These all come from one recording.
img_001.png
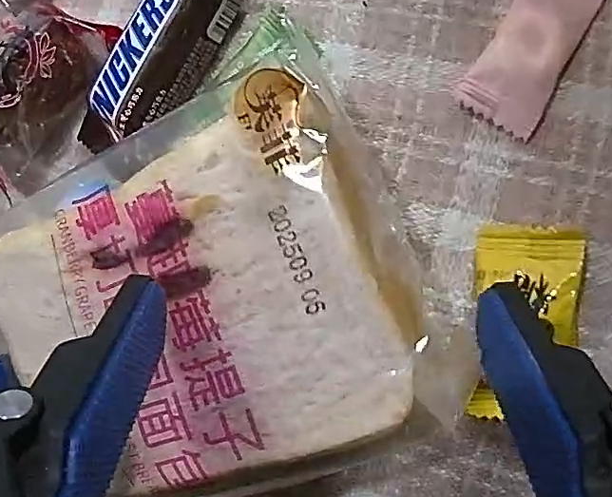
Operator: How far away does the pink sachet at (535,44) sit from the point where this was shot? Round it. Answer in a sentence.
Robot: The pink sachet at (535,44) lies at roughly 13 cm from the camera.
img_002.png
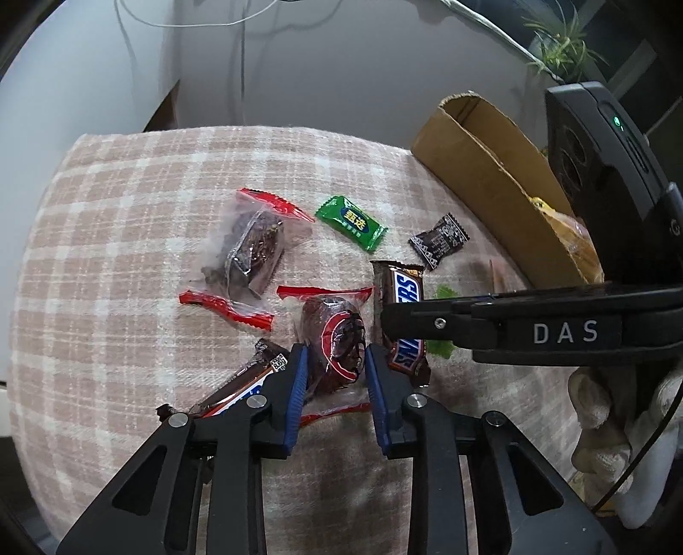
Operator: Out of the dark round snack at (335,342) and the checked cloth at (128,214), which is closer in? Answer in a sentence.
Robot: Depth-wise, of the dark round snack at (335,342) and the checked cloth at (128,214), the nearer is the dark round snack.
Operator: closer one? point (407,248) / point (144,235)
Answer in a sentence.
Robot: Of point (407,248) and point (144,235), the lower depth value goes to point (144,235).
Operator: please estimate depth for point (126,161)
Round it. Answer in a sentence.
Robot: The photo places point (126,161) at a depth of 14 cm.
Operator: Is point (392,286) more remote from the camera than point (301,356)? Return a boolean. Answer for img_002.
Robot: True
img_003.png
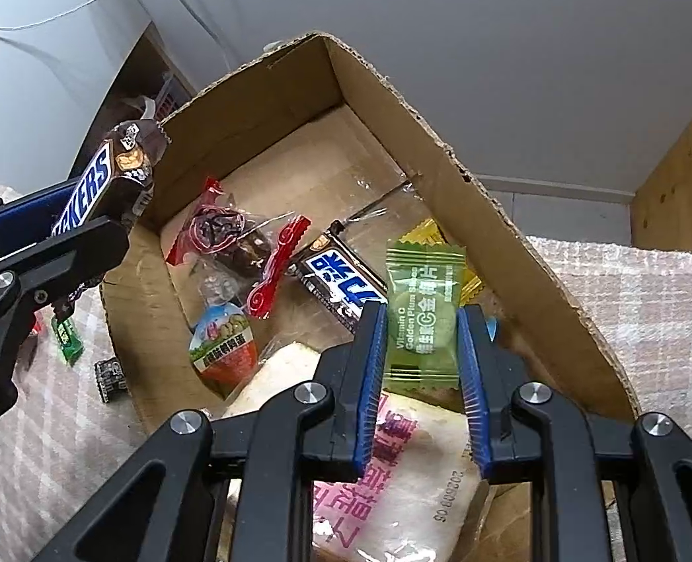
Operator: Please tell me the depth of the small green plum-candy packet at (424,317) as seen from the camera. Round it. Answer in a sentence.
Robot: The small green plum-candy packet at (424,317) lies at roughly 12 cm from the camera.
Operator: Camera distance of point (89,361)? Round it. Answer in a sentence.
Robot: Point (89,361) has a depth from the camera of 25 cm.
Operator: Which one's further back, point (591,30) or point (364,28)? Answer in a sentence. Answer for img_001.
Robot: When point (591,30) and point (364,28) are compared by camera distance, the farther is point (364,28).
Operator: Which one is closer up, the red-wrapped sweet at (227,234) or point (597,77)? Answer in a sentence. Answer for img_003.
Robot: Comparing the red-wrapped sweet at (227,234) and point (597,77), the smaller distance from the camera belongs to the red-wrapped sweet at (227,234).
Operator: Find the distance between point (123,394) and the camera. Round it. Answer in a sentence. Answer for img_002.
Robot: The distance between the lens and point (123,394) is 10 cm.
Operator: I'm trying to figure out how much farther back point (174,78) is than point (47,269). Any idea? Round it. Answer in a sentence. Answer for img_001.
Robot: Behind point (47,269), at a greater camera distance, sits point (174,78), by 3 cm.
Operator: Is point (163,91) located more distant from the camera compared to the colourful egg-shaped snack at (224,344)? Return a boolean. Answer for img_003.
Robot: True
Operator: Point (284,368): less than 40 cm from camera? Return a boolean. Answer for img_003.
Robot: True
